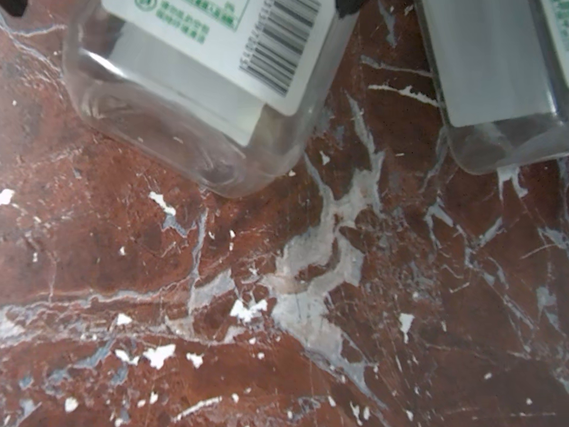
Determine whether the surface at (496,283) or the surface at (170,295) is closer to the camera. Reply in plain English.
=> The surface at (170,295), I think.
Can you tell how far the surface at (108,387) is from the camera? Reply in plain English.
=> 11.0 centimetres, roughly.
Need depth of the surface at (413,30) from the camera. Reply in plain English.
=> The depth is 17.2 centimetres.
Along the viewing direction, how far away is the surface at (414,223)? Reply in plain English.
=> 16.1 centimetres, roughly.
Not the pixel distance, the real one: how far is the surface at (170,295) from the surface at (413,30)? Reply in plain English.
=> 13.4 centimetres
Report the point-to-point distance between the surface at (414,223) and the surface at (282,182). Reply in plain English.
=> approx 5.2 centimetres
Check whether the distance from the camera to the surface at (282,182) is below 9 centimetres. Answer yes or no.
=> No.
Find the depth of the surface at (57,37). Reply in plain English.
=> The depth is 11.6 centimetres.
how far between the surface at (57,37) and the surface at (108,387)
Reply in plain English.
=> Roughly 10.6 centimetres.
